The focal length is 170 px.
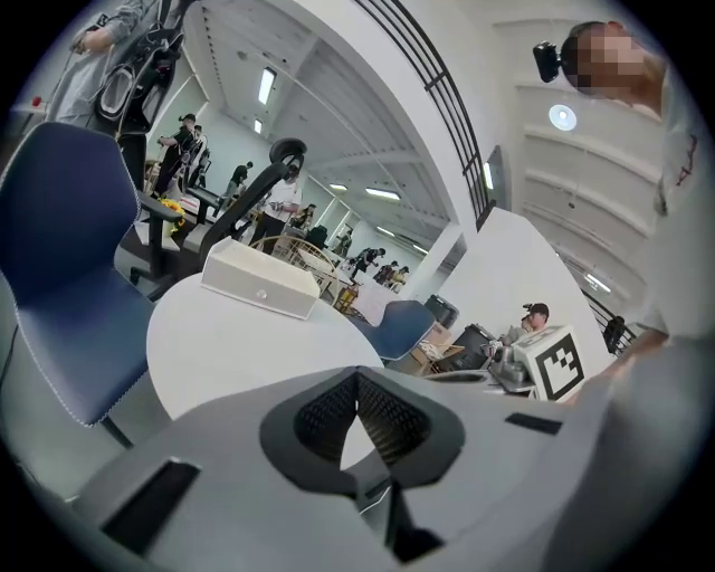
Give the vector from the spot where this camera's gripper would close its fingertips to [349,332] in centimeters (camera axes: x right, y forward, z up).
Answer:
(-2.9, 37.4, -8.3)

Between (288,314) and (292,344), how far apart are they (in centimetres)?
8.8

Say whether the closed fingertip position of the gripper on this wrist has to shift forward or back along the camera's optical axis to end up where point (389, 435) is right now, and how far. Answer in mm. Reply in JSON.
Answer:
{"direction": "back", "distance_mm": 37}

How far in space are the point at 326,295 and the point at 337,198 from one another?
400.8 cm

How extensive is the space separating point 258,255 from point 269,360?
0.886 ft

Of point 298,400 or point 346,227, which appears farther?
point 346,227

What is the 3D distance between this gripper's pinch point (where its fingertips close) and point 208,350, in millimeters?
225

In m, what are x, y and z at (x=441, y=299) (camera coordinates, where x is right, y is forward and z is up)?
(1.520, 2.806, -0.249)

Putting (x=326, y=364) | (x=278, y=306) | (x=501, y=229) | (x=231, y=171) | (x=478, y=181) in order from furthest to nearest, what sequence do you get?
(x=231, y=171) → (x=501, y=229) → (x=478, y=181) → (x=278, y=306) → (x=326, y=364)

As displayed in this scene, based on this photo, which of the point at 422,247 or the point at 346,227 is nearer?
the point at 422,247

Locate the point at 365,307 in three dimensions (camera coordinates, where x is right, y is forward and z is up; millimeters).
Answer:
(108, 1922, -252)

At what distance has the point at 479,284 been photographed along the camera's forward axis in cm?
298.9

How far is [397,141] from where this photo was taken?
6.772 feet

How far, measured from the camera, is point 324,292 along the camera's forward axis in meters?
2.332

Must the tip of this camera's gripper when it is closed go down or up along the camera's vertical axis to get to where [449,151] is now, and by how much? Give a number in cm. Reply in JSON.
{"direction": "up", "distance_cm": 185.1}

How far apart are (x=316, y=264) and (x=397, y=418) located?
6.247 ft

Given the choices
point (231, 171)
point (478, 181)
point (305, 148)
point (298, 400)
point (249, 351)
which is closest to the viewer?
point (298, 400)

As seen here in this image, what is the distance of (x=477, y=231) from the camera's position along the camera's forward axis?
3.271 m

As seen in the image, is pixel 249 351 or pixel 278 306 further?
pixel 278 306

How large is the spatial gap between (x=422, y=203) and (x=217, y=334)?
416.4 centimetres

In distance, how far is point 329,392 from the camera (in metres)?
0.078

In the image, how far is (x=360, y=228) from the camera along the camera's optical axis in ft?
17.920

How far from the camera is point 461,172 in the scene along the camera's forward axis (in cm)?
203.6

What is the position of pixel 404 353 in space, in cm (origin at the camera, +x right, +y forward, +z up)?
(33.2, 108.4, -46.4)

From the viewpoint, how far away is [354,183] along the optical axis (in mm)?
4461

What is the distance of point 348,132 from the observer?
2470 mm

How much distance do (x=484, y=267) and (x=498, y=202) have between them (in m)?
3.126
